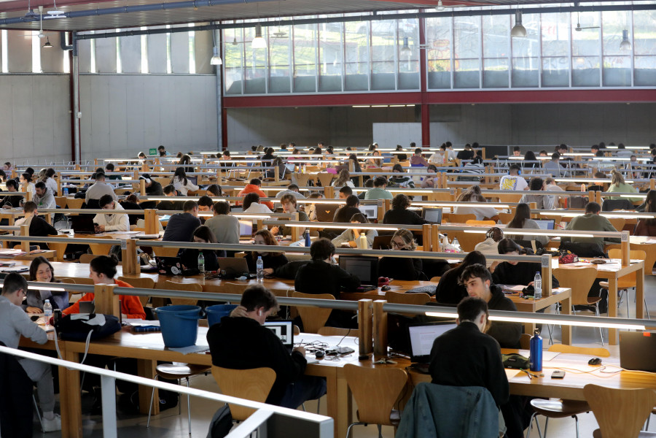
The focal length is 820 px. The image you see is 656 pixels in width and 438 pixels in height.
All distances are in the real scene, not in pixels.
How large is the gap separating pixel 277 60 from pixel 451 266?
18499mm

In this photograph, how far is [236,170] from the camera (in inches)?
666

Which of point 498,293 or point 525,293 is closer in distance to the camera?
point 498,293

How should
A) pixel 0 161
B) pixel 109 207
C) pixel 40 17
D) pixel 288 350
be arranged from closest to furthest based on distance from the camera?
pixel 288 350 < pixel 109 207 < pixel 40 17 < pixel 0 161

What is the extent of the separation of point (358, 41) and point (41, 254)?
54.7 ft

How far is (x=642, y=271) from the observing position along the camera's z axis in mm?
7227

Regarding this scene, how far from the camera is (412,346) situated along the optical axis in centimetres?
415

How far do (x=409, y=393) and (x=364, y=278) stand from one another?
2.46 m

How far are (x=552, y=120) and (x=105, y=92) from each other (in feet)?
43.7

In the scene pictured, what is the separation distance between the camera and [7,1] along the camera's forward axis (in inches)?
645

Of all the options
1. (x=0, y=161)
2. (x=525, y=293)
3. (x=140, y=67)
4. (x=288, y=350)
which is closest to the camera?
(x=288, y=350)

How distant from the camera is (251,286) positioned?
13.7 ft

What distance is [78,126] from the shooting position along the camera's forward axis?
21.8 metres

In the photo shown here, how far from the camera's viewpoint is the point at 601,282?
7199 millimetres

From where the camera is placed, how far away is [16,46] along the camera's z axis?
1998 cm

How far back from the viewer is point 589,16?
20766mm

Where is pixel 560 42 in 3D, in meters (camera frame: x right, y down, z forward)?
(5.95, -4.50, 21.03)

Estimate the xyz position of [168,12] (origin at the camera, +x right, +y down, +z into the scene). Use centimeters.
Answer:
(-343, -441, 1762)

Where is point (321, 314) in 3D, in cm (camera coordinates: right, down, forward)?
(-4, 63, 543)

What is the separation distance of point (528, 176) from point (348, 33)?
12075 millimetres

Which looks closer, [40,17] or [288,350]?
[288,350]

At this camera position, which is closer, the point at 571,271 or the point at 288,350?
the point at 288,350

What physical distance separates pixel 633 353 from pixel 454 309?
3.15ft
